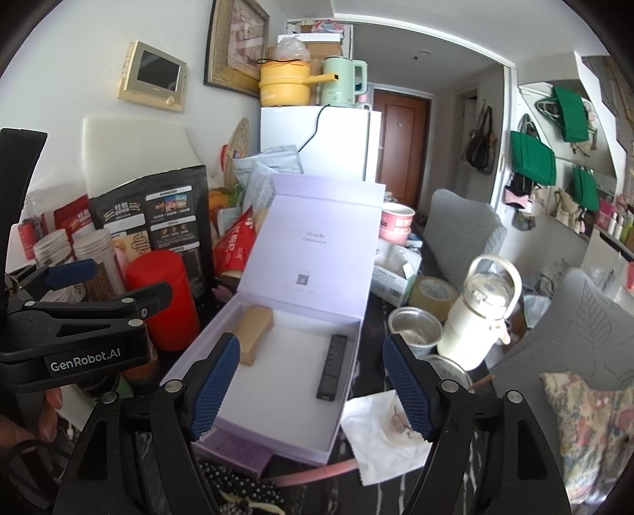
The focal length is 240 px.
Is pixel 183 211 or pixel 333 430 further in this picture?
pixel 183 211

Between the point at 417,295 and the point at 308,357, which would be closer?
the point at 308,357

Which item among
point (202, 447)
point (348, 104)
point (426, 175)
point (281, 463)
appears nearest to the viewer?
point (202, 447)

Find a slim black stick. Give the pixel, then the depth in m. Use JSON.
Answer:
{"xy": [331, 366], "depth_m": 0.336}

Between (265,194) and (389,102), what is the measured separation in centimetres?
363.3

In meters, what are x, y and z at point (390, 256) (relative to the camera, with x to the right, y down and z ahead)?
(0.166, -0.030, 0.499)

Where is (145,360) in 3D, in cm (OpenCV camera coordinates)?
(-7.6, 4.1, 8.6)

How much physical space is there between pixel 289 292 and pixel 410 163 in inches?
148.73

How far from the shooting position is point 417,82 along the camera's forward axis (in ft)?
7.544

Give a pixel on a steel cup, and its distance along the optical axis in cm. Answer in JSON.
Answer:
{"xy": [414, 326], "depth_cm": 41.3}

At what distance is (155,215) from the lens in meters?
0.355

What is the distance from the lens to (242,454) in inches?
8.12

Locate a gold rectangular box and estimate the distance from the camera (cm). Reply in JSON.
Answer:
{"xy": [255, 335], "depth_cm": 35.8}

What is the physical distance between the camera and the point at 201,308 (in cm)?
46.0

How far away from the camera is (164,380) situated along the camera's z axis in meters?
0.249

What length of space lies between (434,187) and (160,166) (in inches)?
137.51

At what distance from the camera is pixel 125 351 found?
80 millimetres

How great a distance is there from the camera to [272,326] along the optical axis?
1.390ft

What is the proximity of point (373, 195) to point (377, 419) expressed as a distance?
0.379 m

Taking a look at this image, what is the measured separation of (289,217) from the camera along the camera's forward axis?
0.470 m
